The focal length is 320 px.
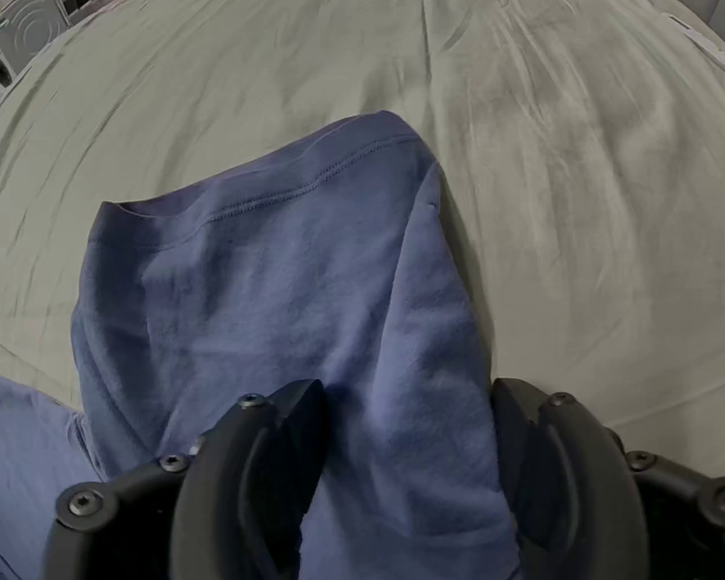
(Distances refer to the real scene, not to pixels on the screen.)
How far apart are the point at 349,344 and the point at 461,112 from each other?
130mm

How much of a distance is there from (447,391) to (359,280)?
5.2 cm

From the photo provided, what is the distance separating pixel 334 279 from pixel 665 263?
0.517 ft

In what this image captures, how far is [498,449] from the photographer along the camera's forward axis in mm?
98

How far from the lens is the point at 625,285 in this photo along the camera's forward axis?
107 mm

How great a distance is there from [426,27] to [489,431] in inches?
10.09

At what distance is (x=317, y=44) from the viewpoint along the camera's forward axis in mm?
179

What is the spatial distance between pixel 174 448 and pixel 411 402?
0.101 meters

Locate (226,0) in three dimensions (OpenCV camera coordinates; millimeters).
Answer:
(-173, -315, 241)

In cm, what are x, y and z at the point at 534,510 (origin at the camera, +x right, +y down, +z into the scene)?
(4.3, 6.3, 6.6)

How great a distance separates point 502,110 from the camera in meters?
0.143

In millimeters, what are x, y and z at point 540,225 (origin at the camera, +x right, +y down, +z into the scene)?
(76, -27, 120)

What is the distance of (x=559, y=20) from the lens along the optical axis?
0.590 ft

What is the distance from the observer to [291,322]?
0.123 m

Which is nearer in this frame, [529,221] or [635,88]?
[529,221]

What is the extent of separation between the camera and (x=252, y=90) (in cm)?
16.6

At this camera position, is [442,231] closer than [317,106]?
Yes

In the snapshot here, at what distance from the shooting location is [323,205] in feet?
0.430

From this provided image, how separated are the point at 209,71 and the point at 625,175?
282mm

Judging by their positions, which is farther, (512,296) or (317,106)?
(317,106)

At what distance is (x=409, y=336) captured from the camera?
10.7 centimetres
